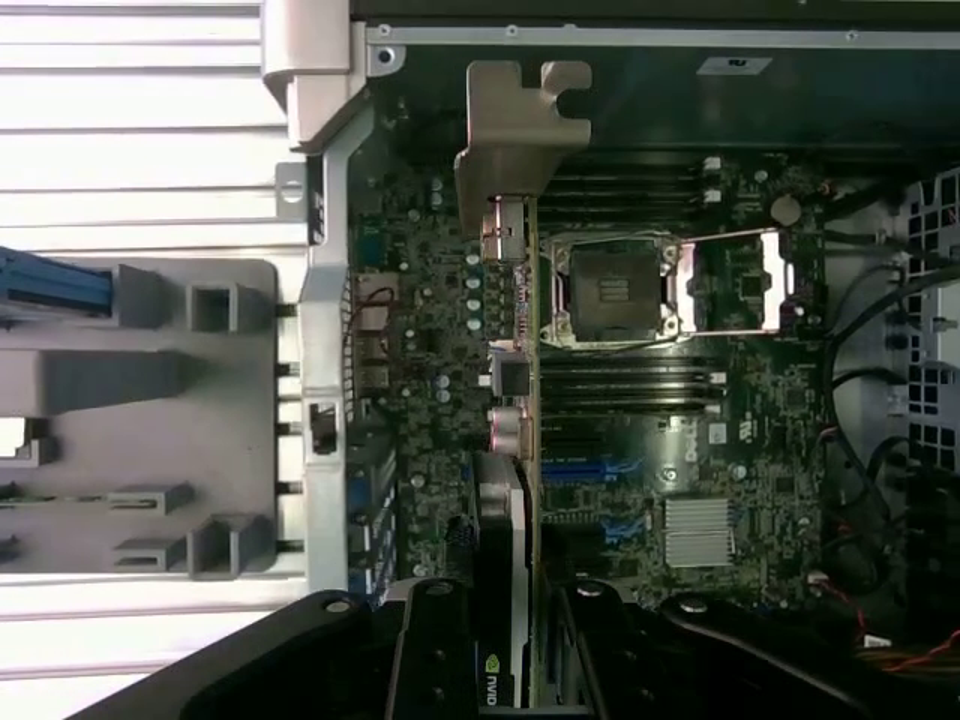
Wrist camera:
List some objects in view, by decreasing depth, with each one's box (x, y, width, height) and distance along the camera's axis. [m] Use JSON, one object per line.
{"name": "green computer motherboard", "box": [351, 154, 474, 452], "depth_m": 0.389}
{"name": "gray plastic tray", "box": [0, 258, 278, 321], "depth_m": 0.389}
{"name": "silver heat sink", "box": [664, 498, 70, 70], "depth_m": 0.383}
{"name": "blue plastic part", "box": [542, 460, 98, 24], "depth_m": 0.383}
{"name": "blue plastic part", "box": [600, 519, 44, 25], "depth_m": 0.377}
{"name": "blue plastic part", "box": [357, 226, 30, 42], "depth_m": 0.370}
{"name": "blue plastic part", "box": [0, 248, 112, 68], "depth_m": 0.282}
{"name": "blue plastic part", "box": [346, 474, 26, 39], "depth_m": 0.271}
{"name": "blue plastic part", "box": [348, 570, 26, 26], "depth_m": 0.267}

